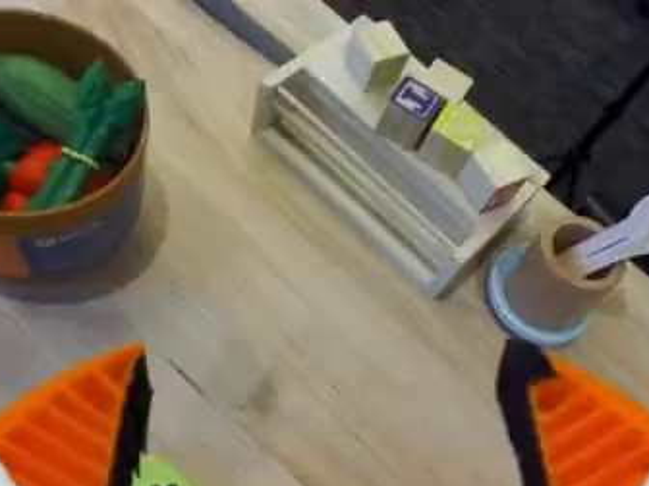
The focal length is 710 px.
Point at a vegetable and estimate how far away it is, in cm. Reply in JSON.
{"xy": [31, 85], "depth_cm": 39.7}
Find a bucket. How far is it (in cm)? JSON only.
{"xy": [28, 247], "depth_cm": 37.2}
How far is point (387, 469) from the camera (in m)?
0.44
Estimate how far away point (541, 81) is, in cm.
190.3
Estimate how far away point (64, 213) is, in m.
0.35
